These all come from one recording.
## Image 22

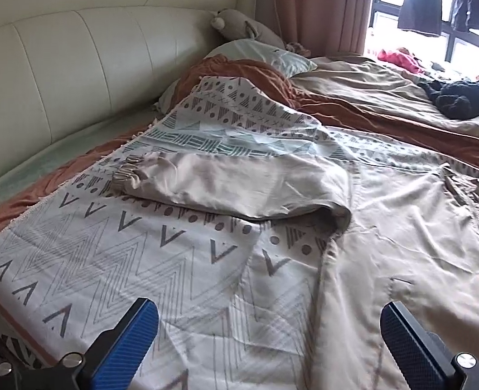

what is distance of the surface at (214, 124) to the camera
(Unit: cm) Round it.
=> 75
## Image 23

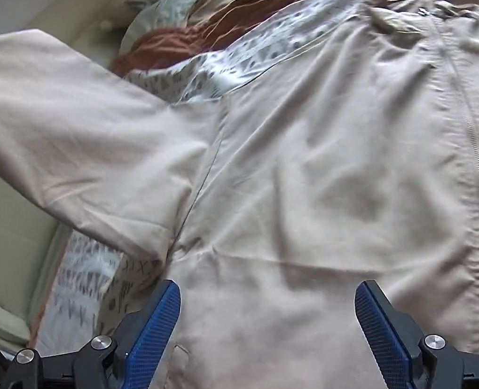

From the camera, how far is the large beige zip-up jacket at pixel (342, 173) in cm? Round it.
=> 25
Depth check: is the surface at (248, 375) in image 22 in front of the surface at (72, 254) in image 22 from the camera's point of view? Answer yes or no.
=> yes
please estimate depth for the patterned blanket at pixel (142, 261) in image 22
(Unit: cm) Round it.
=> 33
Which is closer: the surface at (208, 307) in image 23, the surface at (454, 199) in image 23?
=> surface at (454, 199) in image 23
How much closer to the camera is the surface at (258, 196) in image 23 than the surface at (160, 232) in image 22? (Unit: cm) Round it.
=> 8
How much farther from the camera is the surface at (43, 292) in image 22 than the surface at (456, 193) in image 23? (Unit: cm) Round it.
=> 9
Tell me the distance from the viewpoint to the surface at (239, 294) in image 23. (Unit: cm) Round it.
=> 24
